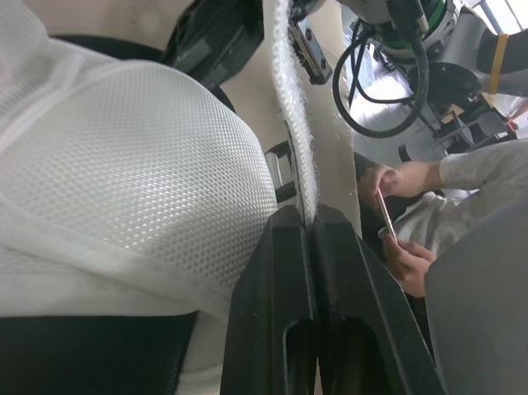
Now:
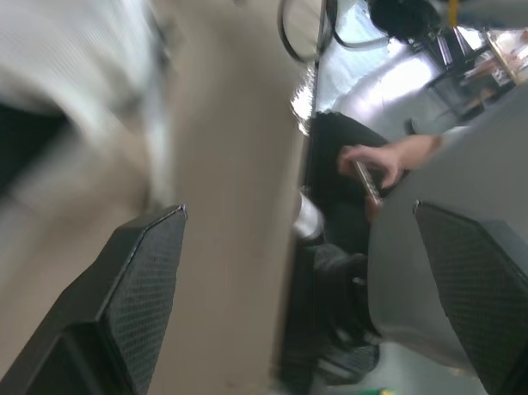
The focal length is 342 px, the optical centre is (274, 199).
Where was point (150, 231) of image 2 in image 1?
on the gripper
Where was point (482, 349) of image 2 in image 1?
on the gripper
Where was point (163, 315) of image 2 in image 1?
on the gripper
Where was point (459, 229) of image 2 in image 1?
on the gripper
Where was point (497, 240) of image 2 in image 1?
on the gripper
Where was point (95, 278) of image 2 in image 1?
on the gripper
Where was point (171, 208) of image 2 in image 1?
on the gripper
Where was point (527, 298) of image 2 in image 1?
on the gripper
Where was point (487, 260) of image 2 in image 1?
on the gripper
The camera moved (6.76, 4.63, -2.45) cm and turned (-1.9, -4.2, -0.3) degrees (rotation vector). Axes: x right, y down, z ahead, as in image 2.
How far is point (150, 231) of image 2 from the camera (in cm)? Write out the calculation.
Same point in image 1: it moves with the camera, so can't triangulate
Depth by eye ≈ 7.5 cm
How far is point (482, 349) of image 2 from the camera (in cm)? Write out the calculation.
Same point in image 1: it moves with the camera, so can't triangulate
Depth by eye ≈ 7.2 cm
